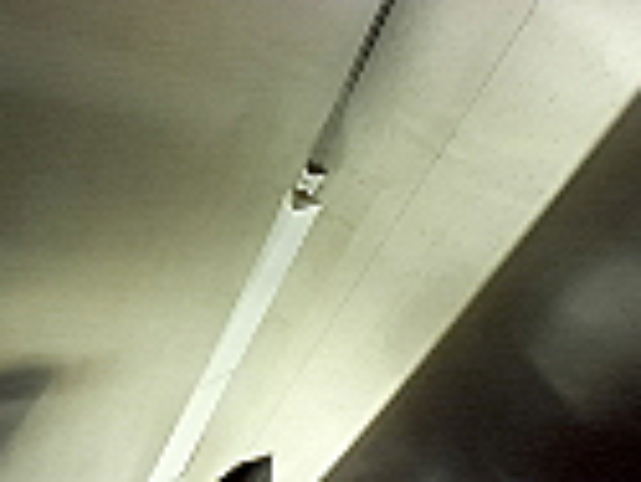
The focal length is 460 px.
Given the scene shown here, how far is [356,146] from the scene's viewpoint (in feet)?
2.732

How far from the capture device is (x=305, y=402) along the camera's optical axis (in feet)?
3.512

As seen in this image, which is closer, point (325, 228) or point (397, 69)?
point (397, 69)

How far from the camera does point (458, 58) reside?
72.5 cm

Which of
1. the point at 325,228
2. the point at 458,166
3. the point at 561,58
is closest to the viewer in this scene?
the point at 561,58

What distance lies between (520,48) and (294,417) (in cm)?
90.7

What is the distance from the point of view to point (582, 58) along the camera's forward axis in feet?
2.078

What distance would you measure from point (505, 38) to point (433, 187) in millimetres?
255

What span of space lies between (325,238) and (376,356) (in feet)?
0.848

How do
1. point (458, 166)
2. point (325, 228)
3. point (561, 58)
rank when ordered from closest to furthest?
1. point (561, 58)
2. point (458, 166)
3. point (325, 228)

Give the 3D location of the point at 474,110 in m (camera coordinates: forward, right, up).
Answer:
(0.731, 0.249, 0.212)

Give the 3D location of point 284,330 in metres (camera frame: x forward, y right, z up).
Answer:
(1.024, -0.077, -0.197)

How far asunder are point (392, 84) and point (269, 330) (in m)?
0.584

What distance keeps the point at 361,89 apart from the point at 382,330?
0.454m

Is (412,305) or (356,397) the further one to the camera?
(356,397)

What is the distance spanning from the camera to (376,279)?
880 millimetres

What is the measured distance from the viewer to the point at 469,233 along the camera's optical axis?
2.518 feet

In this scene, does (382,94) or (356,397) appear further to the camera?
(356,397)

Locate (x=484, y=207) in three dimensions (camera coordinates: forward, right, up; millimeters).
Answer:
(747, 272, 56)

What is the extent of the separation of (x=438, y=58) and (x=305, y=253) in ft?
1.441

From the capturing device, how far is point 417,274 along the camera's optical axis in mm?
832

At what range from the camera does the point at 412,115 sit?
2.558 ft

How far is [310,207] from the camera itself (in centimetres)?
86.4
